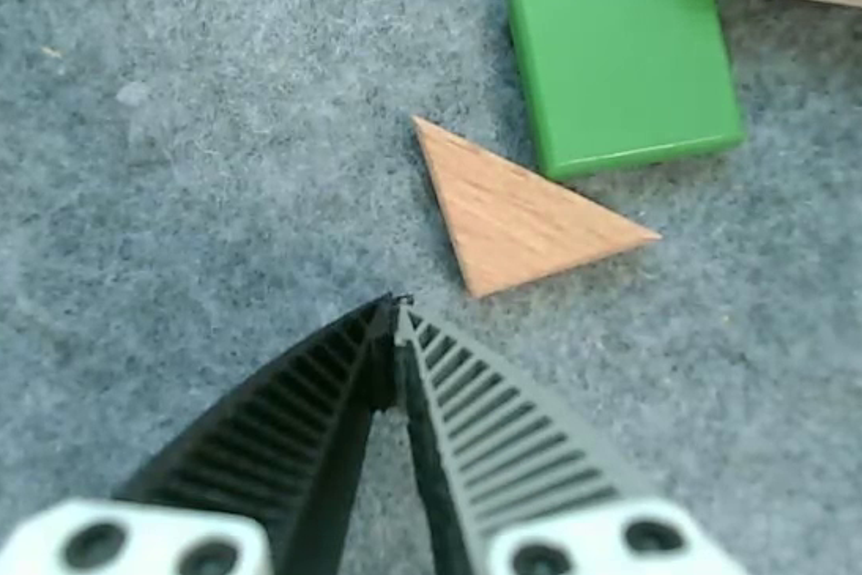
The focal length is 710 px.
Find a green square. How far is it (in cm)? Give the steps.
Pixel: (620, 49)
Opposite edges: (524, 84), (726, 48)
Size in pixels = sqrt((726 - 524)^2 + (84 - 48)^2) = 205 px
Real size: about 3.6 cm
Distance = focal length * real size / size in pixels = 710 * 3.6 / 205 = 12.5 cm
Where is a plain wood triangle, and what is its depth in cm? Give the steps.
Pixel: (519, 227)
Opposite edges: (477, 297), (537, 175)
Size in pixels = sqrt((537 - 477)^2 + (297 - 175)^2) = 136 px
Real size: about 2.4 cm
Distance = focal length * real size / size in pixels = 710 * 2.4 / 136 = 12.5 cm
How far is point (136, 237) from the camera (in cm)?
13.8
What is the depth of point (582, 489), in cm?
8.0
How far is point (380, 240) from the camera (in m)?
0.136
